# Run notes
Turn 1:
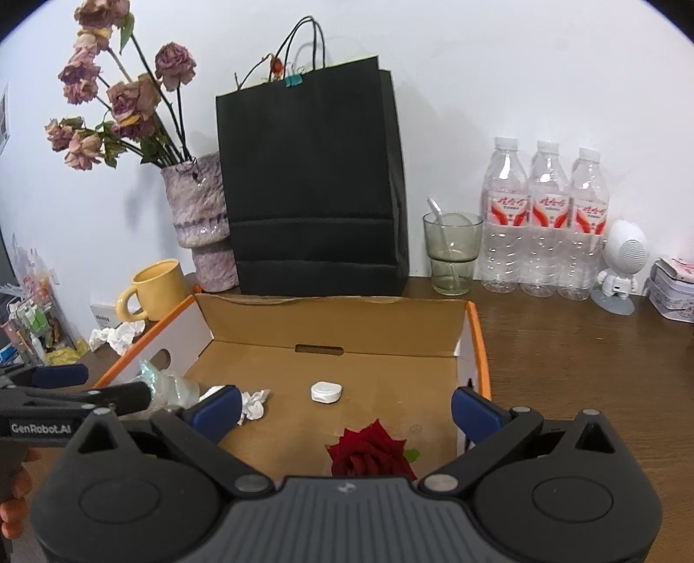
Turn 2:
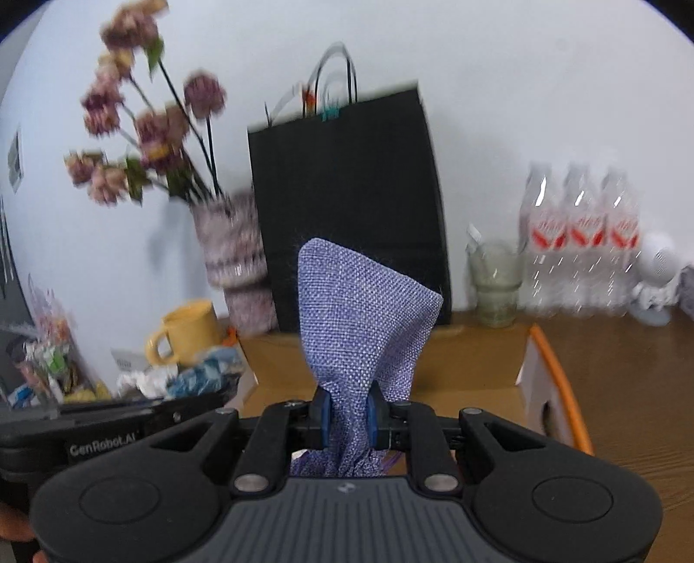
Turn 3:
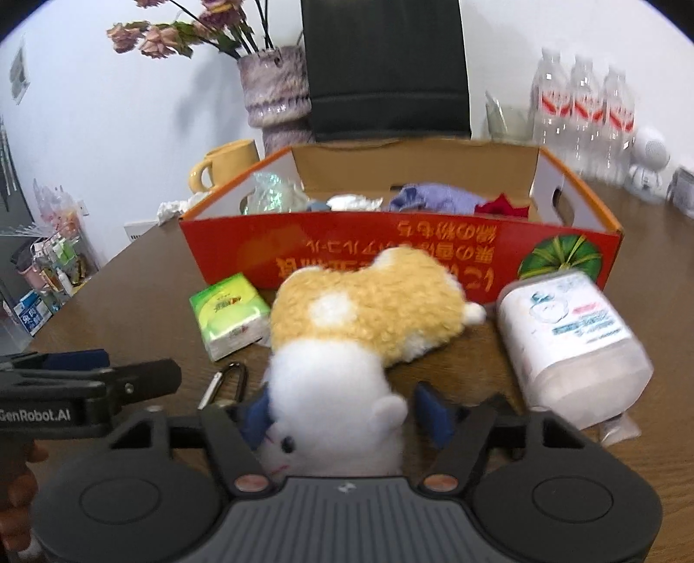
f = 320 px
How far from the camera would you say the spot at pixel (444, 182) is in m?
0.371
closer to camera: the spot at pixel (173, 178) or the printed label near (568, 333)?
printed label near (568, 333)
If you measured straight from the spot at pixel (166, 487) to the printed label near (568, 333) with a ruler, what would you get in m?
0.165
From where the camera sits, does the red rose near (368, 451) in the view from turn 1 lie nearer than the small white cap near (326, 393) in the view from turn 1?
yes
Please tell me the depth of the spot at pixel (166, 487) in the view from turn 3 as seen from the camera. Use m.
0.048
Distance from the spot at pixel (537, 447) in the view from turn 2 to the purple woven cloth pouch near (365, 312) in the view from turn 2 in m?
0.080
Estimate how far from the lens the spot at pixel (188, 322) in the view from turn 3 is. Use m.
0.249
